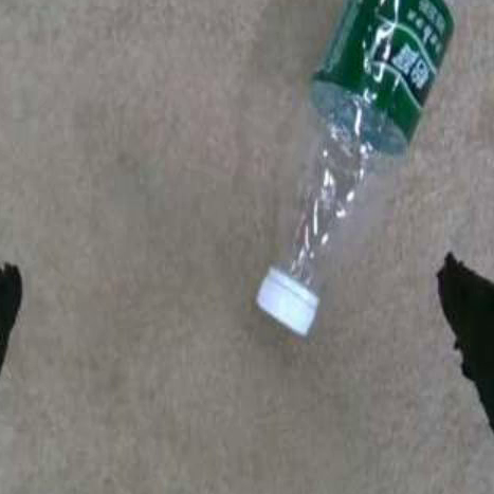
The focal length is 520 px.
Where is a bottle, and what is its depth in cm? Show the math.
Position in the image: (371, 83)
Edge pixels: (309, 104), (407, 142)
Size in pixels = √((407 − 309)² + (142 − 104)²) = 105 px
Physical size ≈ 5.5 cm
Depth = focal length × physical size / size in pixels = 520 × 5.5 / 105 = 27.2 cm
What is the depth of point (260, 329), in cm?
31.7
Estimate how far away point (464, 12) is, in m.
0.31
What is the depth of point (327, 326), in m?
0.32
